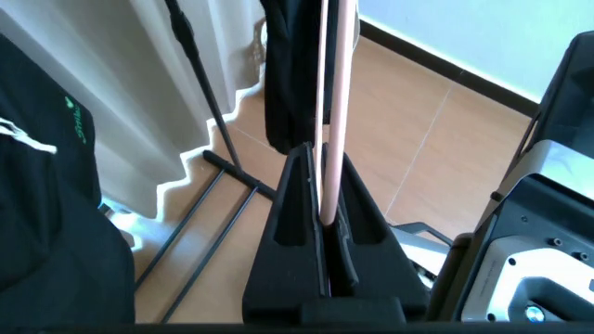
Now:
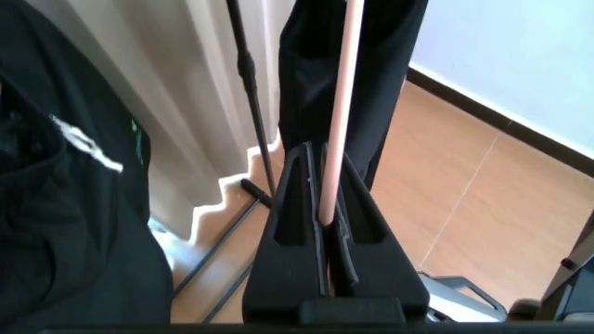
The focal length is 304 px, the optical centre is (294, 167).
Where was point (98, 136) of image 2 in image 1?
[19, 116]
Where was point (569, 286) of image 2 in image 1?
[495, 215]
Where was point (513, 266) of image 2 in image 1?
[467, 208]
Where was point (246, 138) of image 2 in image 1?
[203, 110]
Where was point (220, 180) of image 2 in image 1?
[181, 155]
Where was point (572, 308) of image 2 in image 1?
[495, 235]
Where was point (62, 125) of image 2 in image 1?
out of view
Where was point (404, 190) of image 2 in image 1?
[365, 147]
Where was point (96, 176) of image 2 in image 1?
[24, 160]
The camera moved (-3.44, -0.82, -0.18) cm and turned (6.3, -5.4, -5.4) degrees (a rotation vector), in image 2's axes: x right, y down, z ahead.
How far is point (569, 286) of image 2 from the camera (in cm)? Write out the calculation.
Same point in image 1: (495, 215)
Lens distortion: small
With the camera's turn undone = (495, 215) rotated by (-6.3, 5.4, 5.4) degrees = (538, 277)
Disparity in x = 538 - 569 = -31 px
Pixels from centre = 538 - 294 = 244 px
Depth = (focal length * move right - pixels from centre * move ahead) / disparity = (304 * (-3.44) - 244 * (-0.18)) / (-31) = (-1045.76 - (-43.92)) / (-31) = -1001.84 / (-31) = 32.3 cm
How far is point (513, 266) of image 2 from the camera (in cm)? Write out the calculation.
Same point in image 1: (467, 208)
Lens distortion: small
With the camera's turn undone = (467, 208) rotated by (-6.3, 5.4, 5.4) degrees = (505, 265)
Disparity in x = 505 - 513 = -8 px, too small to triangulate
Depth ≈ 112.8 cm
